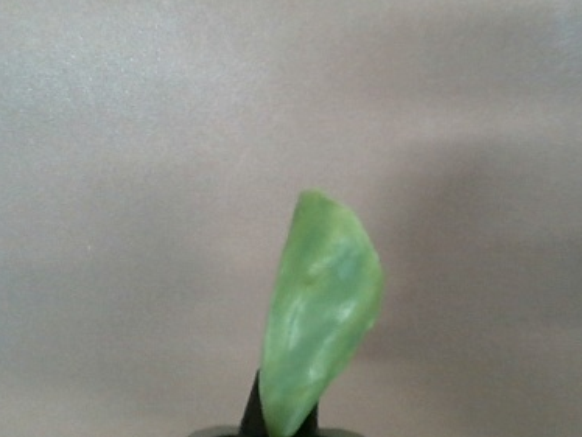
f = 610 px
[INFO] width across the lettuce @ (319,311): 2.3 centimeters
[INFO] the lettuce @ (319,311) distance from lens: 13.9 centimeters
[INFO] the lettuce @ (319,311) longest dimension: 5.2 centimeters
